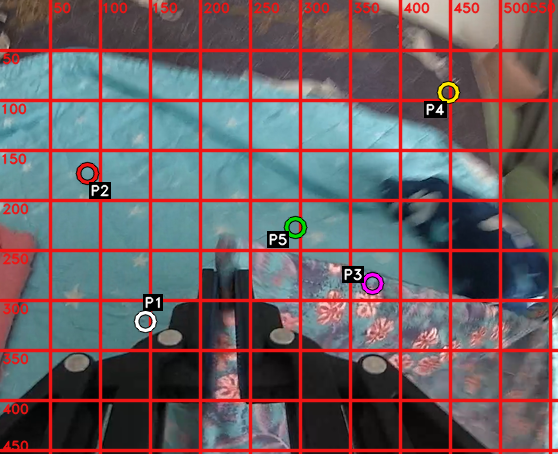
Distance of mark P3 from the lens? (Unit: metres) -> Approx. 0.18 meters.
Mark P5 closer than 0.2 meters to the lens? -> No.
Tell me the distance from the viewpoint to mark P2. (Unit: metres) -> Approx. 0.42 meters.
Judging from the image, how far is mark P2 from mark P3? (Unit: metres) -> Approx. 0.46 meters.
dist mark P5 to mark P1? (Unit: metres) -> Approx. 0.23 meters.
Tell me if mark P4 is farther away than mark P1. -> Yes.
